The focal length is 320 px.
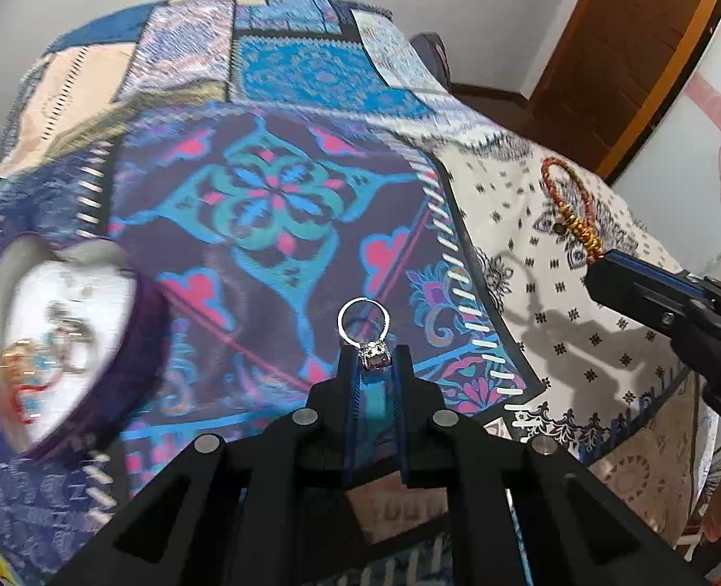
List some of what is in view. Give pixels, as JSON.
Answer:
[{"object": "silver ring", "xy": [364, 323]}, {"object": "purple heart-shaped box", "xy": [68, 346]}]

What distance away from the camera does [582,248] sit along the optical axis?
0.162 metres

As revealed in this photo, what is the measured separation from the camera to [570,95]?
1284mm

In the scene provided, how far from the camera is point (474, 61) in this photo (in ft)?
4.428

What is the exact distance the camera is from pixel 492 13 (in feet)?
3.477

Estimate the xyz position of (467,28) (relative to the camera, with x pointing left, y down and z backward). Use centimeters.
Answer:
(-52.4, -132.6, -113.8)

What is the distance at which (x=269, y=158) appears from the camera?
16.3 cm

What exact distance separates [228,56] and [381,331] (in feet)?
1.512

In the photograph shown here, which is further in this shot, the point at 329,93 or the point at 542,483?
the point at 329,93

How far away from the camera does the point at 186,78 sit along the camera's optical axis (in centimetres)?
30.2

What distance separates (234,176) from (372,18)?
58.4 centimetres

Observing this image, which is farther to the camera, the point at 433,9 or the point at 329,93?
the point at 433,9

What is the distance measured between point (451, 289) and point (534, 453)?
116mm

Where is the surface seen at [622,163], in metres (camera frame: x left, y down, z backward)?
(-0.885, -0.427, -0.750)

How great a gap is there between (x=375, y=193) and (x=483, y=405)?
12.3 cm

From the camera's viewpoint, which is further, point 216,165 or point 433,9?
point 433,9

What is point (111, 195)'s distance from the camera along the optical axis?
12.9 cm

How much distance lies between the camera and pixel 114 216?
127 mm
